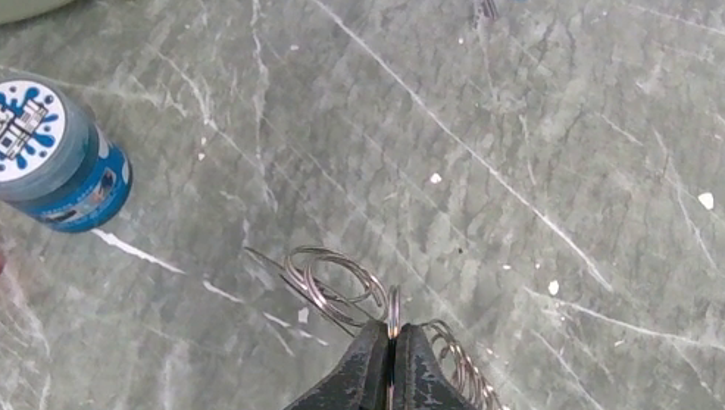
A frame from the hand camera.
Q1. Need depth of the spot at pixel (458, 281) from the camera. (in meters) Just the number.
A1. 0.356

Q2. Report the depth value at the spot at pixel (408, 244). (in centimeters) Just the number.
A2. 36.7

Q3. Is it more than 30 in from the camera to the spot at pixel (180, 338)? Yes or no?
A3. No.

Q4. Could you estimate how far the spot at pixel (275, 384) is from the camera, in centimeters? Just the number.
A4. 34.6

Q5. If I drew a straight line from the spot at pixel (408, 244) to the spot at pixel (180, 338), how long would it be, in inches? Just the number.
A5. 5.5

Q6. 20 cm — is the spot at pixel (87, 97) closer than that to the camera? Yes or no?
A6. No.

